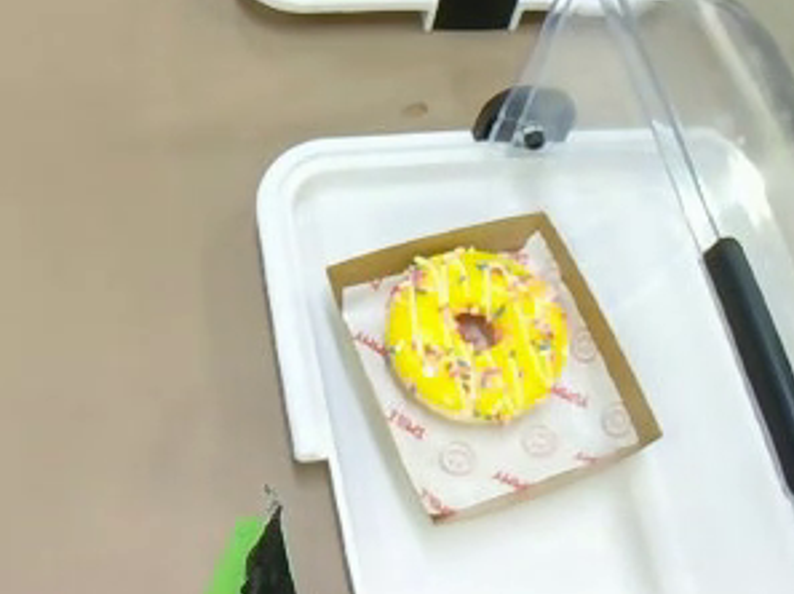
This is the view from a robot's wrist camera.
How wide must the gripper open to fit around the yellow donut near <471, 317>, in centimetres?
I'd say 9.2 cm.
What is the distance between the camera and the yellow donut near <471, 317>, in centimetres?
About 48.7 cm.
